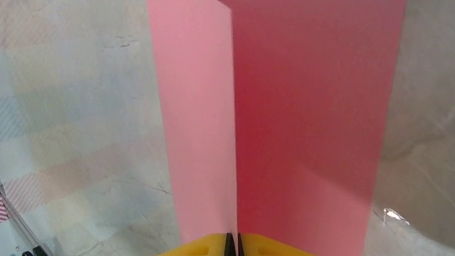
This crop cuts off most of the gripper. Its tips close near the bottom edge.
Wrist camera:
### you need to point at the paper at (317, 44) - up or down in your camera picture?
Up

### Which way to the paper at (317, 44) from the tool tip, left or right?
Right

